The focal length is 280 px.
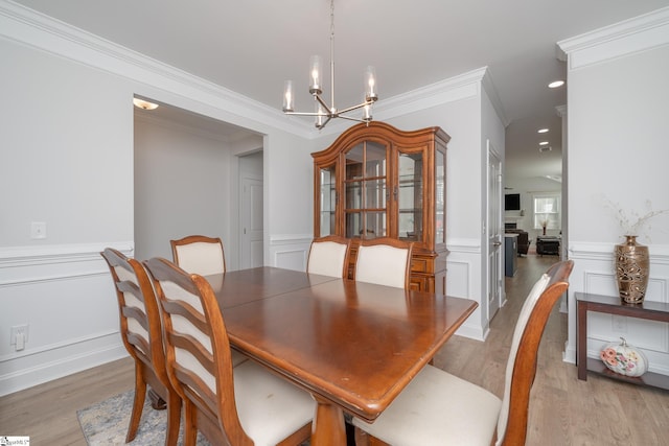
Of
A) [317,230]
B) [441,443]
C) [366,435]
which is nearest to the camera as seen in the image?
[441,443]

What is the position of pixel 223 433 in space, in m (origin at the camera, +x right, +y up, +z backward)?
(-0.35, -0.66, -0.88)

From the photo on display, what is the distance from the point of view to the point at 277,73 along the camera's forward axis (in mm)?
2729

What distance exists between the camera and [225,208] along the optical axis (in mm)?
4637

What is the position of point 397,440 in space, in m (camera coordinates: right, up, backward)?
(0.20, -0.69, -0.89)

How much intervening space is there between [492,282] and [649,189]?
5.46 feet

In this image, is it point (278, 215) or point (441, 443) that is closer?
point (441, 443)

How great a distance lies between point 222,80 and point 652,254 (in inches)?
153

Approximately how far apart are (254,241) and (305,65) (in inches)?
123

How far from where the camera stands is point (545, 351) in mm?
2455

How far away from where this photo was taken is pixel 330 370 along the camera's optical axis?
78 centimetres

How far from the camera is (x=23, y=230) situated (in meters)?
1.92

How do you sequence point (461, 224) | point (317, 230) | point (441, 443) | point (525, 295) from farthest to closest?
1. point (525, 295)
2. point (317, 230)
3. point (461, 224)
4. point (441, 443)

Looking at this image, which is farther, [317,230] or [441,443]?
[317,230]

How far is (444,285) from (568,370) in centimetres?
106

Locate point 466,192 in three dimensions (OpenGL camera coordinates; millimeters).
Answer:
(1318, 302, -2797)

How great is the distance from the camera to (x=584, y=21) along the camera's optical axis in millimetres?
2014

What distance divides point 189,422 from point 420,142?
2.57 metres

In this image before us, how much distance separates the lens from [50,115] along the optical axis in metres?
2.03

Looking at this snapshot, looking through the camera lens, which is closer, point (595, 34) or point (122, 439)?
point (122, 439)

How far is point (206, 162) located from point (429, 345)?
172 inches

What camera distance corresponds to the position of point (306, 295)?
155 cm

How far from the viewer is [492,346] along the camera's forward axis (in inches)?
100
